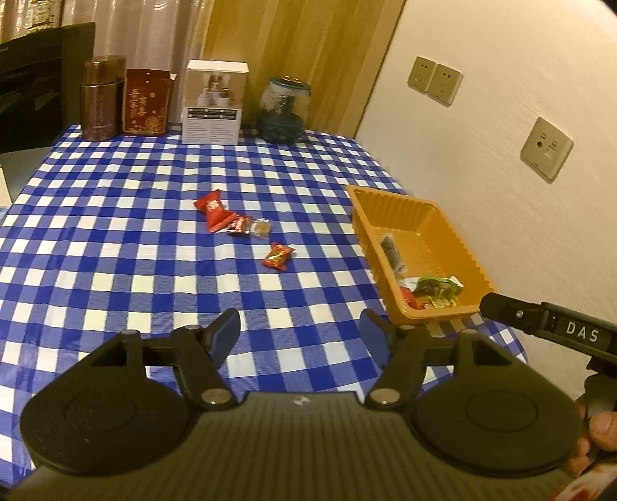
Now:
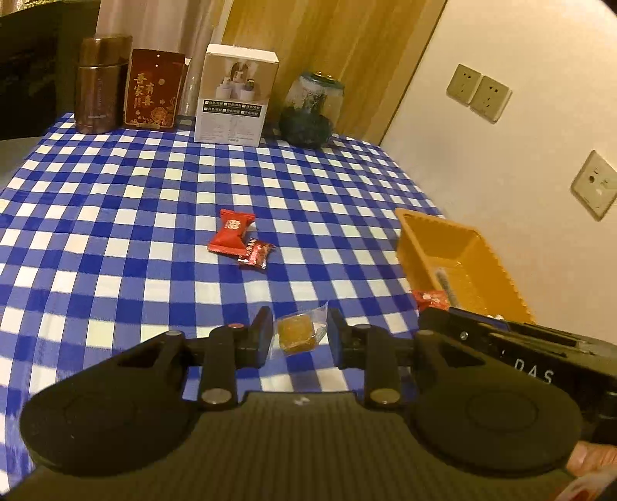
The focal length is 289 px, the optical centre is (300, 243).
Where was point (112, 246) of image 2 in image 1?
[114, 222]
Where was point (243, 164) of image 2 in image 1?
[222, 159]
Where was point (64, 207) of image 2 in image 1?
[76, 198]
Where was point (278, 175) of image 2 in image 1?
[252, 166]
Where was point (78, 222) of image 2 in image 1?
[87, 207]
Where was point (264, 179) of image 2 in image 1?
[239, 171]
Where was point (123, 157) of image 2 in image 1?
[123, 158]
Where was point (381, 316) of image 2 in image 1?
[331, 272]
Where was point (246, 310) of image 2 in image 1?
[214, 265]
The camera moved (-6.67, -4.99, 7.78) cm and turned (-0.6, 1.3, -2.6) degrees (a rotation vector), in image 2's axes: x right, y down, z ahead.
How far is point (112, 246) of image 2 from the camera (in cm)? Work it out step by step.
In image 1: (114, 222)
Lens distortion: too large to triangulate
Estimated depth ≈ 28.2 cm
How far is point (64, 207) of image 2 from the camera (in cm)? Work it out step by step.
In image 1: (76, 198)
Lens distortion: too large to triangulate
Estimated depth ≈ 28.8 cm
